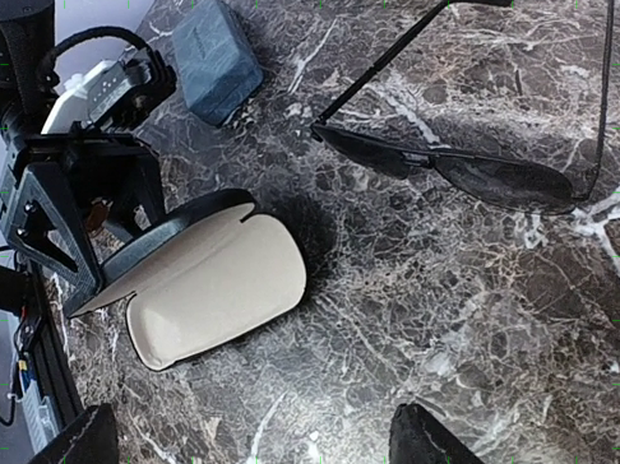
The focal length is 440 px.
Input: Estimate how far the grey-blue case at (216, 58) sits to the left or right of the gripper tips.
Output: left by 0.032 m
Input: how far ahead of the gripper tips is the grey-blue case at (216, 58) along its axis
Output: approx. 0.310 m
